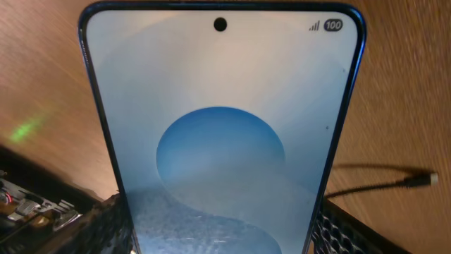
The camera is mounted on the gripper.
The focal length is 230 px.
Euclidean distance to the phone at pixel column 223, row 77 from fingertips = 6 centimetres.
